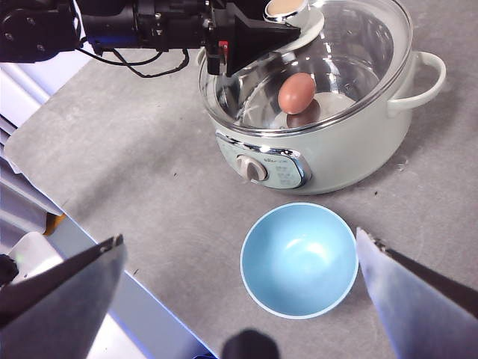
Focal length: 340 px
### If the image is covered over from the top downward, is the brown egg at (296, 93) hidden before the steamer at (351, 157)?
yes

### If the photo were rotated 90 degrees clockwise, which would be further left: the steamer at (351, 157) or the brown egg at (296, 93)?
the steamer

